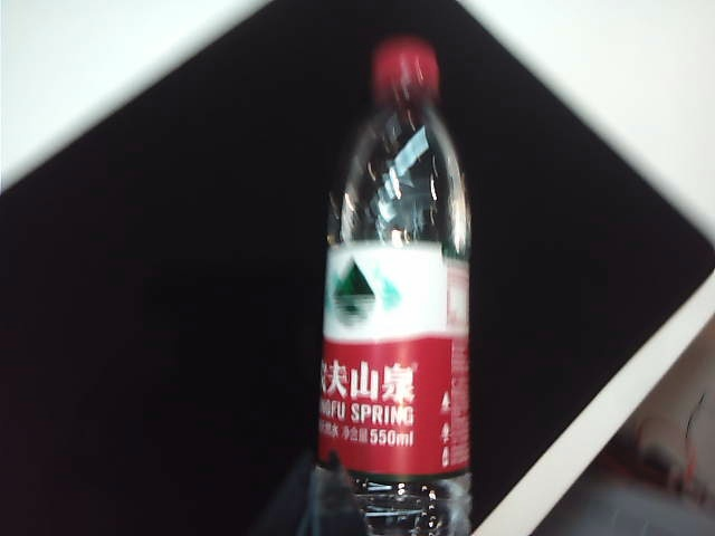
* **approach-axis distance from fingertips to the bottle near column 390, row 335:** 3.8 inches
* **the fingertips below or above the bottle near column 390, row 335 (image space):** below
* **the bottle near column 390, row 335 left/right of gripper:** right
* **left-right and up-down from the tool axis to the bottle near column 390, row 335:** right 0.7 inches, down 1.6 inches
